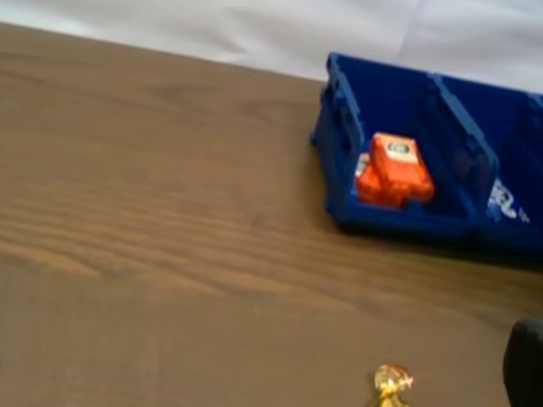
Q: Need the left-right offset of the tray at [382, 209] wrt the fingertips. I need it in cm. Round it. Tell me briefly.
A: Close to 9 centimeters to the right.
Q: How far ahead of the fingertips is the tray at [382, 209], measured along the gripper's pointing direction (cm)? Round it. Tell me briefly.
A: 26 centimeters from the fingertips.
